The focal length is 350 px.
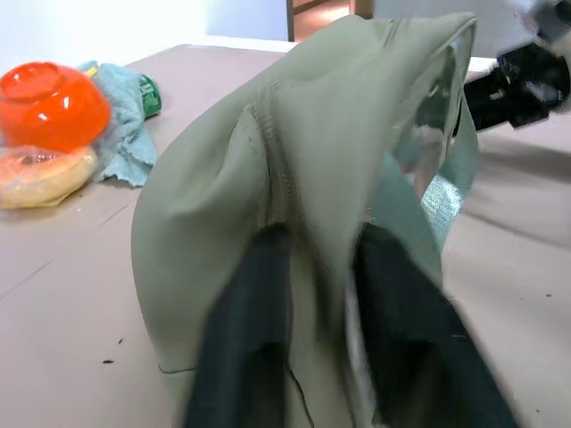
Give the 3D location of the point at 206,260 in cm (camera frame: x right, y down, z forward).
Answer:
(-2.2, 1.3, 9.8)

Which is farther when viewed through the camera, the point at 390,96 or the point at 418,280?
the point at 390,96

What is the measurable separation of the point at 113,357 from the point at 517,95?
0.343 m

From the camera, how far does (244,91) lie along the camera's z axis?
10.8 cm

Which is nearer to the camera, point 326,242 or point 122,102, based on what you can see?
point 326,242

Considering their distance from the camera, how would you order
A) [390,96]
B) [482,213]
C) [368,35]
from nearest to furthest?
1. [390,96]
2. [368,35]
3. [482,213]

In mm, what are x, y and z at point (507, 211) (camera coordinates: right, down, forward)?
(181, -2, 286)

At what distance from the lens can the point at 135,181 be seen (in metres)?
0.342

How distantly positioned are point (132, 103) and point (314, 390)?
39.0 centimetres

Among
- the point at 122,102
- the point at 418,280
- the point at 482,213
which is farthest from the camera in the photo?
the point at 122,102

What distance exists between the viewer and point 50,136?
1.045ft

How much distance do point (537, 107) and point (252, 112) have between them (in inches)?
10.93

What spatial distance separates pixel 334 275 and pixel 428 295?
2.2 centimetres

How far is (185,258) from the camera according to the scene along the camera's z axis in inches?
3.80

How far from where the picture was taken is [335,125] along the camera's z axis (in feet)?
0.283

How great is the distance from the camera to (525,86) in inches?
10.57

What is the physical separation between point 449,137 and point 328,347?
112 mm

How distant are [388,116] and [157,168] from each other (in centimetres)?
6.7

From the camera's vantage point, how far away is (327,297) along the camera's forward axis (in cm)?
8.5

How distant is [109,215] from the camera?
0.312m

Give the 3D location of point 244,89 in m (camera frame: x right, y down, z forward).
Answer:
(-0.013, -0.039, 0.109)

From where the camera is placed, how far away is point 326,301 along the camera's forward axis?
86 millimetres
